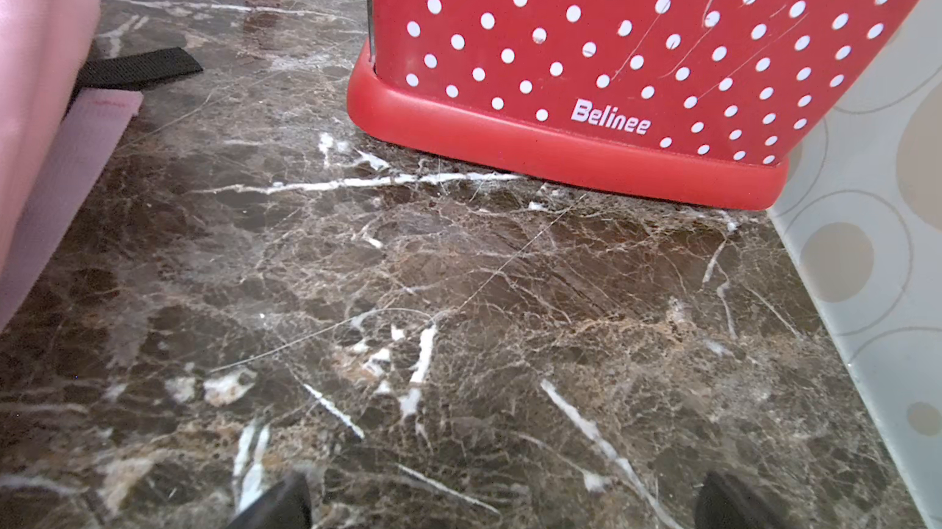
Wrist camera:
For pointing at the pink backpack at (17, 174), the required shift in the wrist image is up.
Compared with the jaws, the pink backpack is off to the left.
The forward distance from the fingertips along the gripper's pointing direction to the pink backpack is 6 cm.
